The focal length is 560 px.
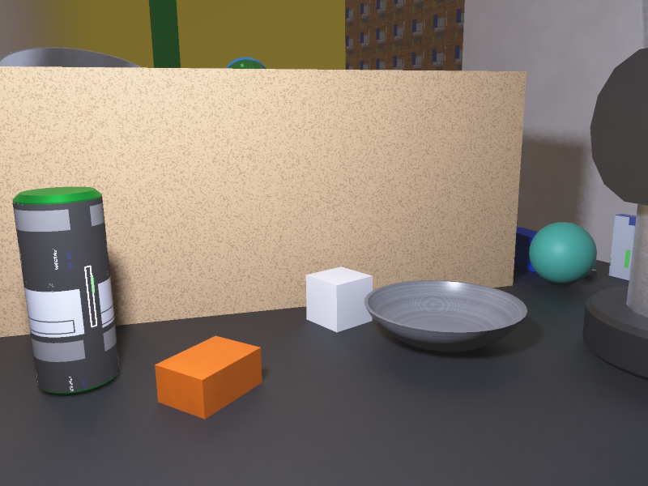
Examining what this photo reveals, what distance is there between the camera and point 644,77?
36.9 cm

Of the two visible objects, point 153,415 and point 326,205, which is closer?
point 153,415

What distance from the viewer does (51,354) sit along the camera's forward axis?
359 millimetres

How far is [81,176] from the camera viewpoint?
462 mm

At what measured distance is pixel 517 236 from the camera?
672 millimetres

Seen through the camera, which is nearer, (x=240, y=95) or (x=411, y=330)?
(x=411, y=330)

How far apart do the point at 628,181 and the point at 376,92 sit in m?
0.228

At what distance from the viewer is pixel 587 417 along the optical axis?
0.336 metres

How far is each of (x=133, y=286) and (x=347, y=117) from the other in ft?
0.806

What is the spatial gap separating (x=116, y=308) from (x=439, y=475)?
326 millimetres

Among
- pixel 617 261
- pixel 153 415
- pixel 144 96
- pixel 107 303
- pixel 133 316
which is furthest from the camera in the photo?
pixel 617 261

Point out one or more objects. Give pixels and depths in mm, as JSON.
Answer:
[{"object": "bowl", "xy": [445, 313], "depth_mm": 496}, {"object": "ball", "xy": [563, 253], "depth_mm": 564}, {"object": "cube", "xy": [338, 298], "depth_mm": 467}, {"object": "can", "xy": [67, 287], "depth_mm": 351}]

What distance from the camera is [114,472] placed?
11.38 inches

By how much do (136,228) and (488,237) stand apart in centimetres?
34.6

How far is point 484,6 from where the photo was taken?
44.19 inches

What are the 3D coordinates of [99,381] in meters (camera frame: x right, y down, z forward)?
(-0.151, 0.093, 0.374)

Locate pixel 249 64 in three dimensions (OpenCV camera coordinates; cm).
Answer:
(-9.9, -23.9, 74.5)

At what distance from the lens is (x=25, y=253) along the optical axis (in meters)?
0.348
